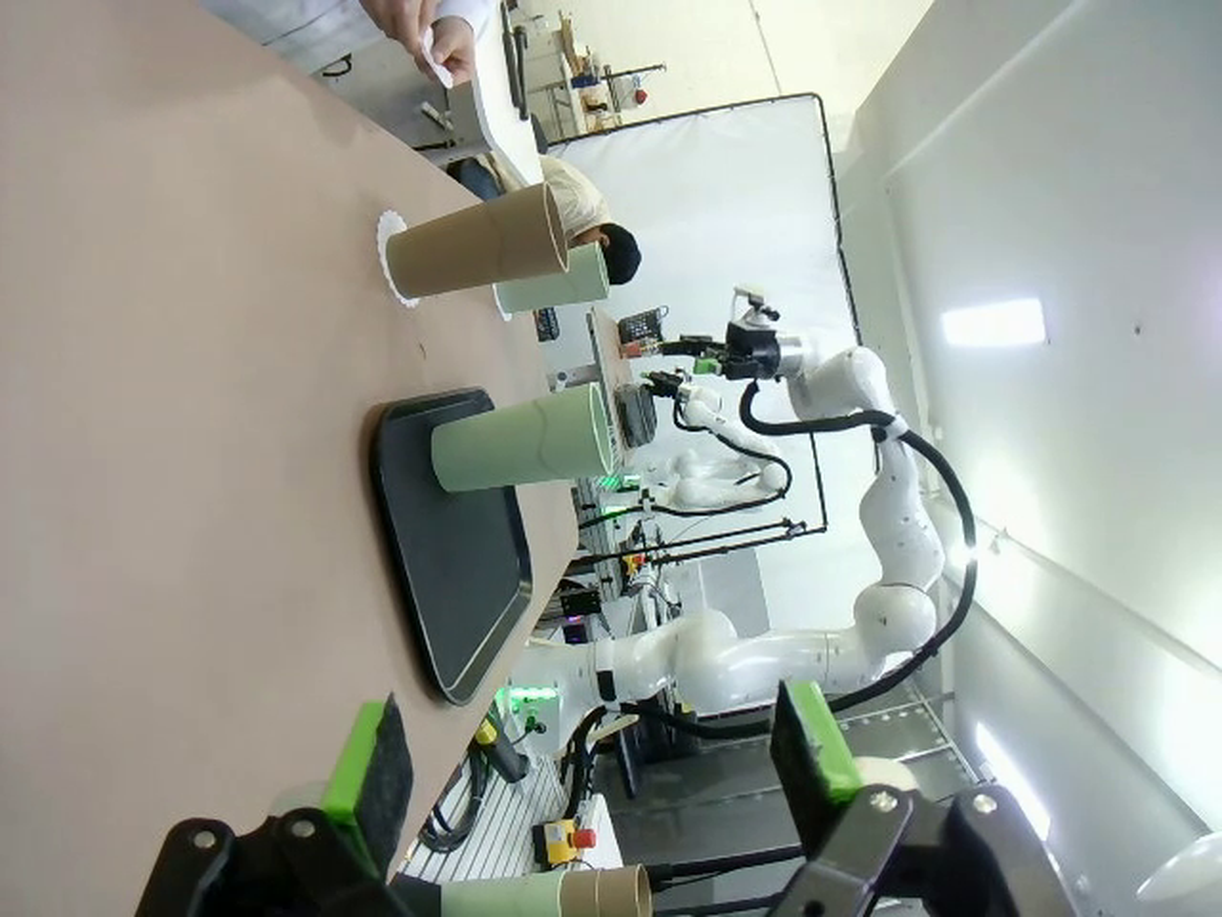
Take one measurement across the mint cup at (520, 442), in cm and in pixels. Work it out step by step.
Real span ≈ 7.0 cm
Edge pixels: (515, 405), (526, 482)
Span in the image = √((526 - 515)² + (482 - 405)²) = 78 px
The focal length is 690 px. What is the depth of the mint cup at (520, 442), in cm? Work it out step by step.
Depth = focal length · real span / span in the image = 690 · 7.0 / 78 = 61.9 cm
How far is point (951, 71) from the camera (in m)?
2.693
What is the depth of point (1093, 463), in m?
2.257
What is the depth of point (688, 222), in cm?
348.7
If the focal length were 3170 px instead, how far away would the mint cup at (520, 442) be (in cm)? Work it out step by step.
Depth = focal length · real span / span in the image = 3170 · 7.0 / 78 = 284.5 cm
